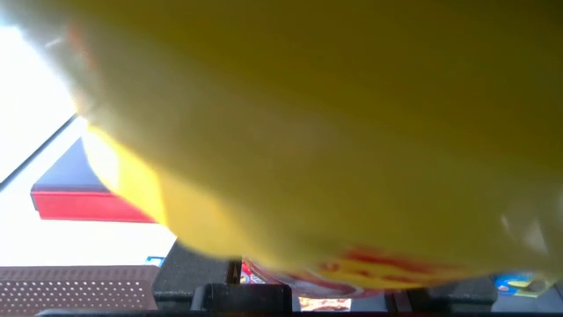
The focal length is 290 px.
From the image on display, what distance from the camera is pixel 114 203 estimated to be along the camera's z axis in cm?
36.0
